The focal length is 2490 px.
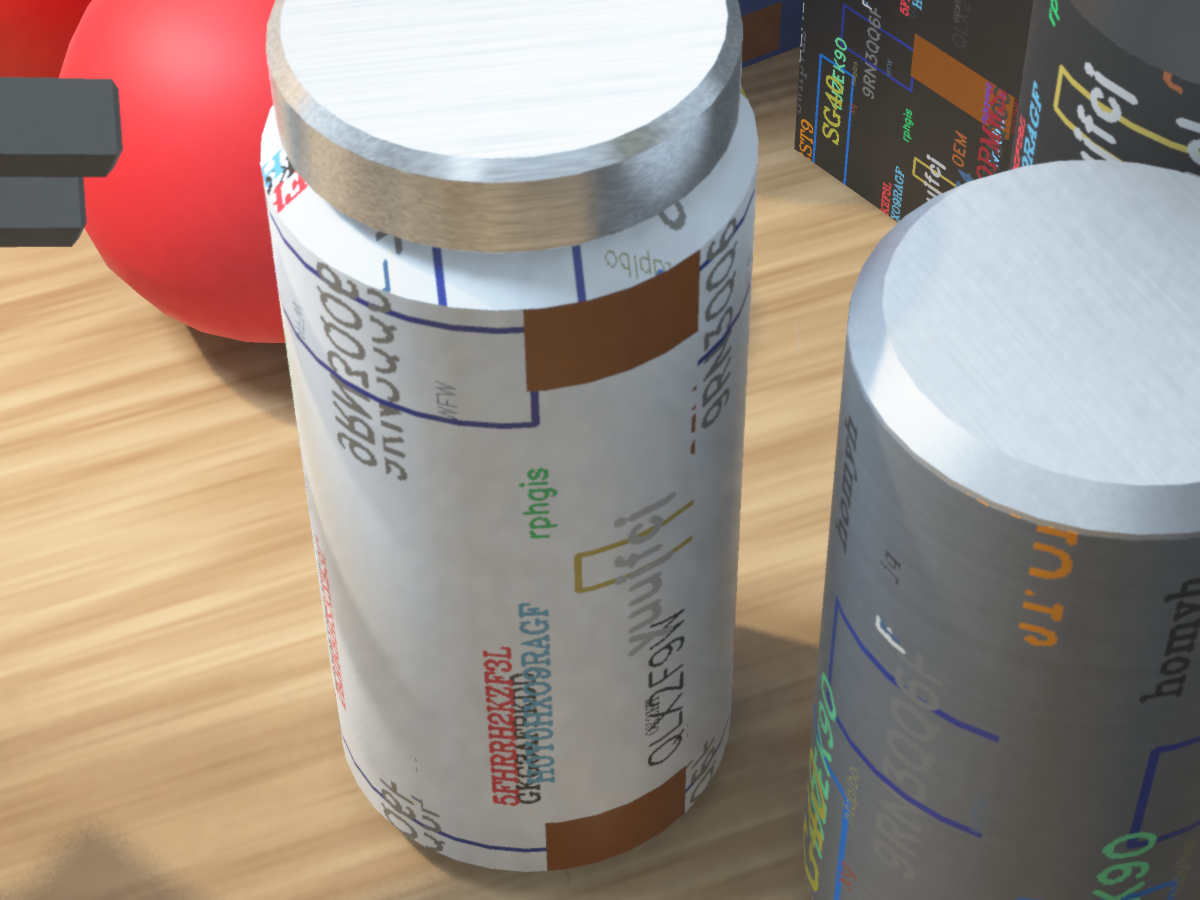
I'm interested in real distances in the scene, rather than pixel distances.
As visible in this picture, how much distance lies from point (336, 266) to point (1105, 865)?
0.132 metres

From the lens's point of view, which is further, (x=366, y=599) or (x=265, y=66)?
(x=265, y=66)

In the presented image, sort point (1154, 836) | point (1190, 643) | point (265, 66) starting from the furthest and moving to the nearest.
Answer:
point (265, 66)
point (1154, 836)
point (1190, 643)

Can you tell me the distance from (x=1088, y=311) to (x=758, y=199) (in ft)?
0.671

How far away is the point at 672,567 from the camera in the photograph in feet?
1.145

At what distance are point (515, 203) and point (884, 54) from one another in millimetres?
201

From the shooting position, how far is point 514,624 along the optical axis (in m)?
0.345

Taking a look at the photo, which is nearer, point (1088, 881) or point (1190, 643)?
point (1190, 643)

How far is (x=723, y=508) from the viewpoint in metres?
0.355

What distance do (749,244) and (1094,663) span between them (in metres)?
0.070

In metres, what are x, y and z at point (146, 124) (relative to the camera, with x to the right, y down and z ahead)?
(-0.078, -0.056, 0.429)

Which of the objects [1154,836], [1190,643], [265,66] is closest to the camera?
[1190,643]

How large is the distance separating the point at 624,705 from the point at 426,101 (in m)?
0.106

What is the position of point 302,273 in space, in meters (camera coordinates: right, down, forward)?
(-0.038, -0.022, 0.315)

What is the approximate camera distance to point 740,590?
0.437 m

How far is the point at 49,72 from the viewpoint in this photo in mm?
494

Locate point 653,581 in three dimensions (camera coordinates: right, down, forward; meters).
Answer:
(0.007, 0.018, 0.348)

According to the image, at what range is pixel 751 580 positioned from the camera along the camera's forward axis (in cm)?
43.8

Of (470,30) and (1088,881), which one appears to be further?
(1088,881)

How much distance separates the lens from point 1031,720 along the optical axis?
31.6 centimetres

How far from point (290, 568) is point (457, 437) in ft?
0.424

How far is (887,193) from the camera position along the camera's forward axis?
499 millimetres

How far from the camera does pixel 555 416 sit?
31.6 centimetres
